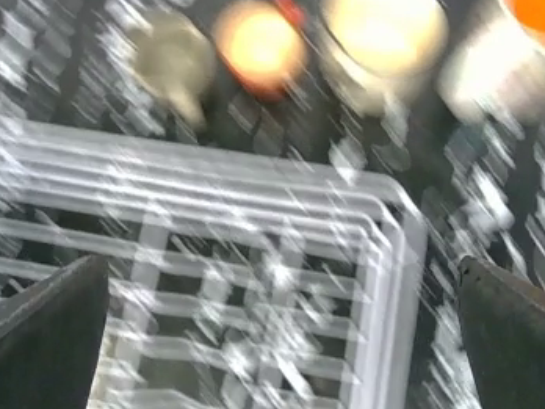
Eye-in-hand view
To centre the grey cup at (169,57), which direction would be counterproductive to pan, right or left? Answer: right
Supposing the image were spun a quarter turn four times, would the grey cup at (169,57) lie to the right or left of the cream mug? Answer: left
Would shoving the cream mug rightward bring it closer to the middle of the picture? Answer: no
